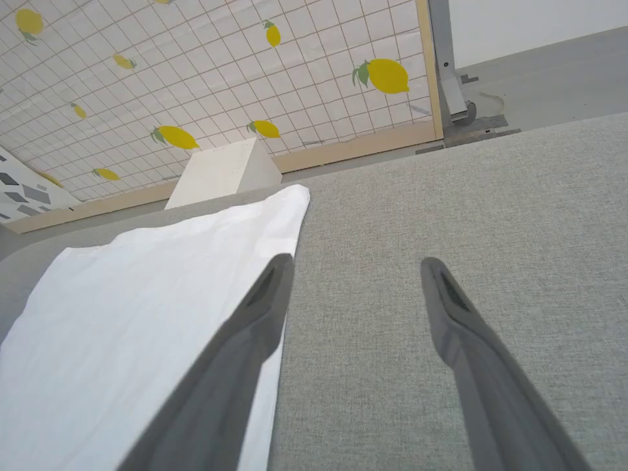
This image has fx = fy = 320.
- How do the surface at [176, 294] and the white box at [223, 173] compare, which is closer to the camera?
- the surface at [176, 294]
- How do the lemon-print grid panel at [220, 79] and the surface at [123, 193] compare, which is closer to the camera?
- the lemon-print grid panel at [220, 79]
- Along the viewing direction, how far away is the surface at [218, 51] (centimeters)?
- about 72.8 cm
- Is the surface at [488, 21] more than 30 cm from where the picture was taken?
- yes
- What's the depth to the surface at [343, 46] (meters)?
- about 0.675 m
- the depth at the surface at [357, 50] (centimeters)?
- about 67.4 cm
